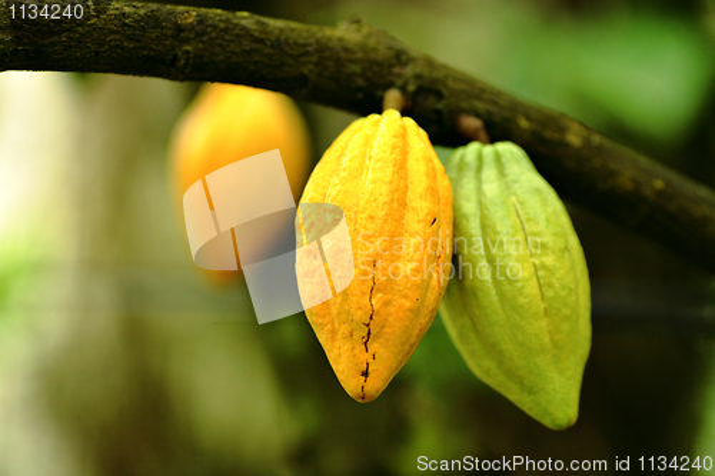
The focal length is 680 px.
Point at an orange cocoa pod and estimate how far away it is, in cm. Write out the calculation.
Position in the image: (383, 248)
Edge pixels: (372, 399), (392, 110)
Apparent span = √((392 − 372)² + (399 − 110)²) = 290 px
Real span ≈ 15.7 cm
Depth = focal length × real span / apparent span = 680 × 15.7 / 290 = 36.8 cm
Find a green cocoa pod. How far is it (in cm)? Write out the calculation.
Position in the image: (518, 282)
Edge pixels: (484, 145), (552, 428)
Apparent span = √((552 − 484)² + (428 − 145)²) = 291 px
Real span ≈ 17.9 cm
Depth = focal length × real span / apparent span = 680 × 17.9 / 291 = 41.8 cm
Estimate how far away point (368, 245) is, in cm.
35.8
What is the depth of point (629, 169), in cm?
55.7
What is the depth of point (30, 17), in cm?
36.3
